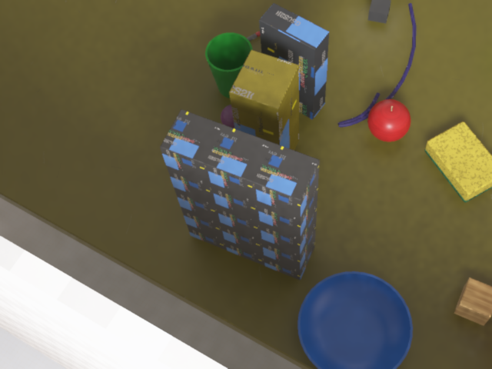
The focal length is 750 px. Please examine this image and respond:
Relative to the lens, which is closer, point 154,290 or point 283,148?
point 283,148

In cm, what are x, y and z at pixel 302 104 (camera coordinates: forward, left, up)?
(115.0, -8.6, 12.2)

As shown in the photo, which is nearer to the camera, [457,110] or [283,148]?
[283,148]

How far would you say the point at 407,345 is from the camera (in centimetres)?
97.6

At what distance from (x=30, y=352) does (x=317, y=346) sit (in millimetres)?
977

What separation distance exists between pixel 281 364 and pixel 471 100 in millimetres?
809

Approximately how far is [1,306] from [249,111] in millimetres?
431

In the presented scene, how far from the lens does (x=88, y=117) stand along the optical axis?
119.7 centimetres

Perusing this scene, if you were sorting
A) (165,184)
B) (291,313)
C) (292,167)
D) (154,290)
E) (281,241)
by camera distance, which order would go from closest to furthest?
1. (292,167)
2. (281,241)
3. (291,313)
4. (165,184)
5. (154,290)

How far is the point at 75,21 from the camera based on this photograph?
1283mm

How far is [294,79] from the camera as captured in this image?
3.203ft

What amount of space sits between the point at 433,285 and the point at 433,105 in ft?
0.958

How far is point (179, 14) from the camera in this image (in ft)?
4.182

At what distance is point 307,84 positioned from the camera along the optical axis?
3.578ft

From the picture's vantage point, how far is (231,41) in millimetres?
1151

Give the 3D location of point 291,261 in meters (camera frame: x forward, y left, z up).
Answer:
(1.003, -0.061, -0.103)

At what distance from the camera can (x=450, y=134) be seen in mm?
1109

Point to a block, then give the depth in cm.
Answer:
(475, 302), 98.6 cm
